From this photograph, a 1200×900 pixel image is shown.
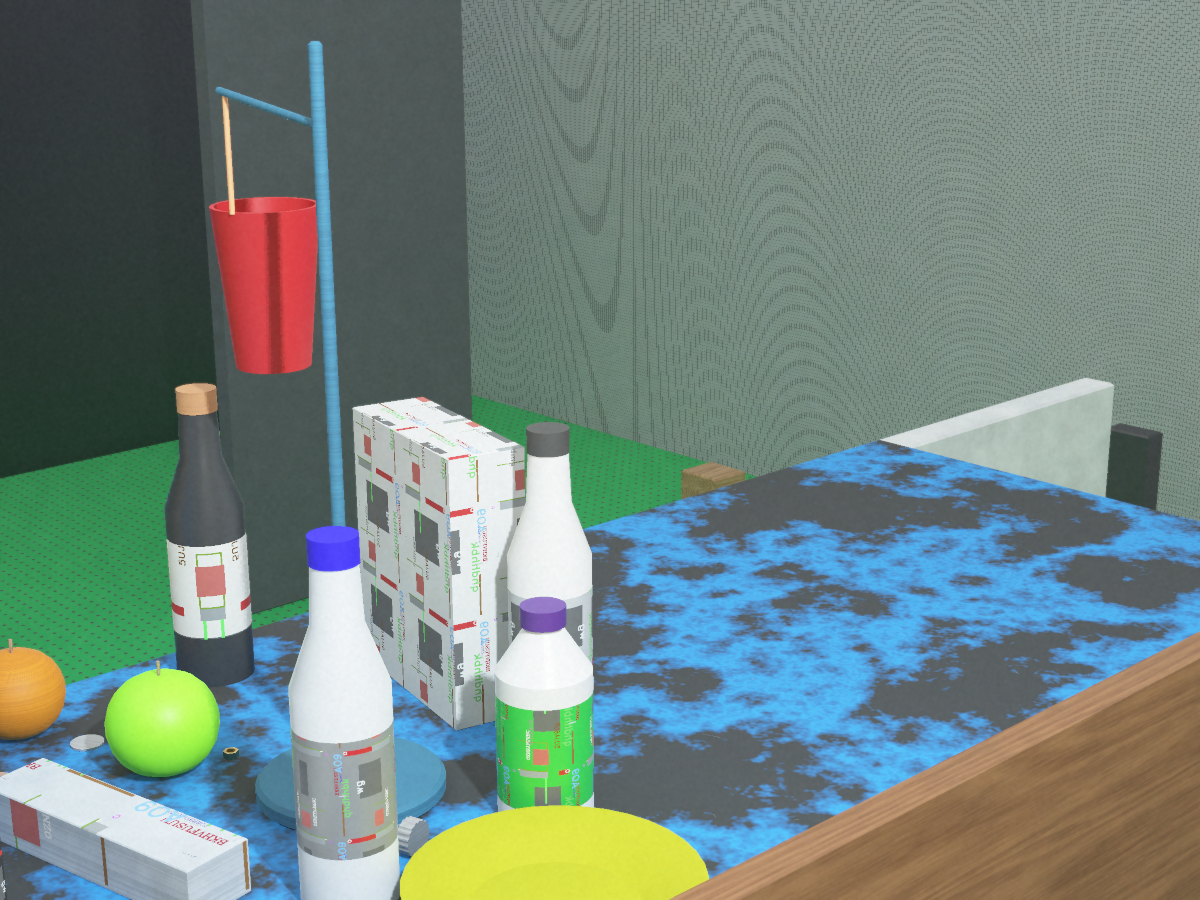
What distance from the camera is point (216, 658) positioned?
4.483ft

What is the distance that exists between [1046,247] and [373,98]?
1.495 m

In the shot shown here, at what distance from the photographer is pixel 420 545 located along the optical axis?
1300 mm

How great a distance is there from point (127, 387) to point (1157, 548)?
3733mm

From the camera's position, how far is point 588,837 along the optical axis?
1.118 meters

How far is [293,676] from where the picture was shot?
1028 mm

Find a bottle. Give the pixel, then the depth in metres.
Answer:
(207,550), 1.341 metres

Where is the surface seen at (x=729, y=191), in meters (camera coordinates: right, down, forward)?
(0.333, -0.664, 4.557)

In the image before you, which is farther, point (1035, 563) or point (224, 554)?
point (1035, 563)

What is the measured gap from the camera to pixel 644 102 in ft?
15.481

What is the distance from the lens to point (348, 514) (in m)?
3.877

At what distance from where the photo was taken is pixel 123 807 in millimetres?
1108

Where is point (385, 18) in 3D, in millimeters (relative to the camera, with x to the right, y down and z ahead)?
(-445, -894, 3677)

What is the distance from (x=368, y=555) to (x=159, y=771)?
258 mm

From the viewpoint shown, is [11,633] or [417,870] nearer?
[417,870]

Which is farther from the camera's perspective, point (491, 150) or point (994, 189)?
point (491, 150)

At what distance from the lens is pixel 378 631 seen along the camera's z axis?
4.580ft

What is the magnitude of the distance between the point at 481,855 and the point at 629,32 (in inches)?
151.93
